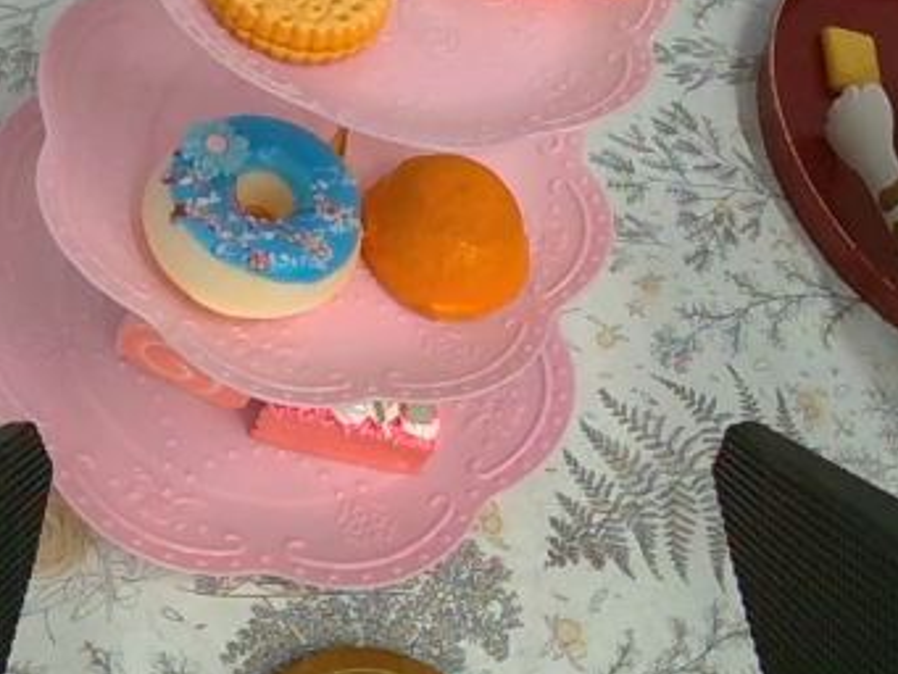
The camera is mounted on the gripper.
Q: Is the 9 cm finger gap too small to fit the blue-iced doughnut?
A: no
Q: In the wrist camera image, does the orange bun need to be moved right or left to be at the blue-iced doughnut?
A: left
